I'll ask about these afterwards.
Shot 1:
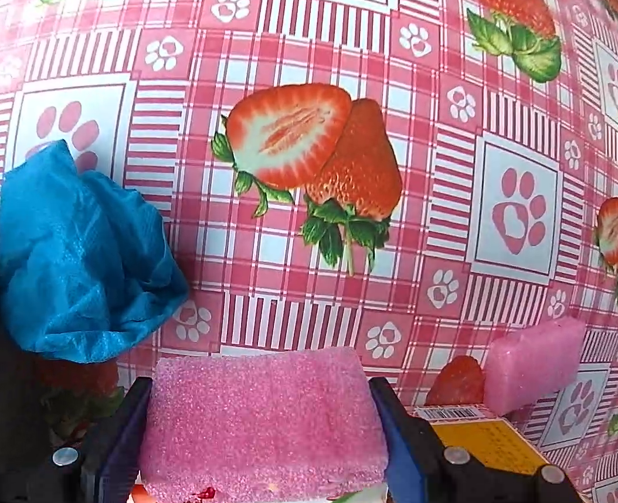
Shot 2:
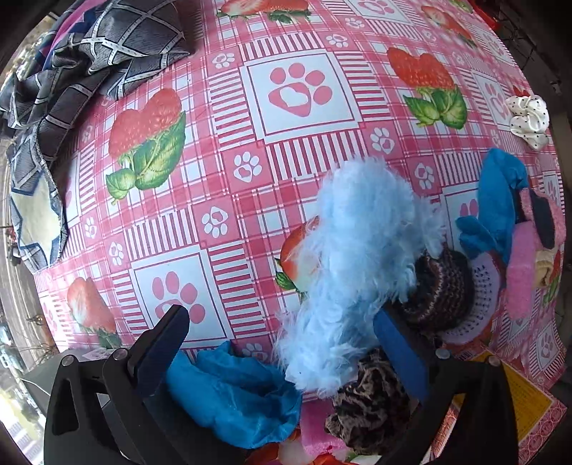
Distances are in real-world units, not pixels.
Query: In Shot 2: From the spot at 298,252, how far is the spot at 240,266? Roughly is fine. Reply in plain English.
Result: Around 2 cm, point to point.
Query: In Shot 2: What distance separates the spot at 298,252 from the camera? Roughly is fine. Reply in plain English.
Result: Depth: 7 cm.
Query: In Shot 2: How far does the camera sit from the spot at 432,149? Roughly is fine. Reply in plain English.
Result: Close to 6 cm.
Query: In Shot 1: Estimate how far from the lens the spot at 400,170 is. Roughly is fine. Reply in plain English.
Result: Somewhere near 17 cm.
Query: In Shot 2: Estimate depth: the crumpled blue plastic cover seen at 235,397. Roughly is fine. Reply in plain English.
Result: That's 7 cm.
